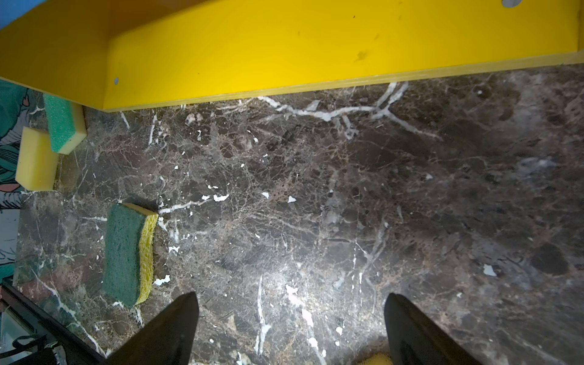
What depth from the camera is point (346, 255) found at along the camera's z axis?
0.173 metres

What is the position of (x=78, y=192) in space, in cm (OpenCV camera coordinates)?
(-36.6, 0.5, 35.3)

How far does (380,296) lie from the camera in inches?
6.37

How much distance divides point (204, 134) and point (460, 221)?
0.835 feet

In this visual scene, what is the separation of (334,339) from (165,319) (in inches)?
5.93

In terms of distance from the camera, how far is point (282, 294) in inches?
7.65

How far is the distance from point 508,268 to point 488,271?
0.035 ft

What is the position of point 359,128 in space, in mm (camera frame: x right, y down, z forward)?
(59, -47, 173)

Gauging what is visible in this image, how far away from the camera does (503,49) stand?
5.09 inches

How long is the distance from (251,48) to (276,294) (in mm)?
228

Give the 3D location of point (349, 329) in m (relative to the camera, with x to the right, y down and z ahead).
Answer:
(0.050, 0.109, 0.169)

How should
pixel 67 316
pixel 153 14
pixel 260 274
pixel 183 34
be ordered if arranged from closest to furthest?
pixel 260 274 → pixel 183 34 → pixel 153 14 → pixel 67 316

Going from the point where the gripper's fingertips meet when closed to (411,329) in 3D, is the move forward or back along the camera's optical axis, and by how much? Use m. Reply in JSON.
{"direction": "back", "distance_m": 0.020}

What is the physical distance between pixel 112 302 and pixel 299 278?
307 millimetres

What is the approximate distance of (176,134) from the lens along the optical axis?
0.857 feet

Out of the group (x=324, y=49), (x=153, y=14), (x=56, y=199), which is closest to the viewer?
(x=324, y=49)

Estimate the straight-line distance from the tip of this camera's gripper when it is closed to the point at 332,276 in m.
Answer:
0.093

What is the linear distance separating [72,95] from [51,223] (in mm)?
261

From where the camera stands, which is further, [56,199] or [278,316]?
[56,199]

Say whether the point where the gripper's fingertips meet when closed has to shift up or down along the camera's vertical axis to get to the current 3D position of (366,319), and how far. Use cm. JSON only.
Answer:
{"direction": "down", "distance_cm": 4.8}

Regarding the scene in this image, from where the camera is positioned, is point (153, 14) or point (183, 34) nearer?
point (183, 34)

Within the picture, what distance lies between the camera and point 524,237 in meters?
0.130

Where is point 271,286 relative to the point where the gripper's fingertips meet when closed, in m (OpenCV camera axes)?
(-0.017, 0.039, 0.105)

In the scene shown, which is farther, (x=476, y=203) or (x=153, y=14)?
(x=153, y=14)

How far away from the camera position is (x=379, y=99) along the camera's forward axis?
6.58 inches

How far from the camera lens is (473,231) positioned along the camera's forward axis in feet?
0.461

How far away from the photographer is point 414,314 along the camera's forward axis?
0.077 meters
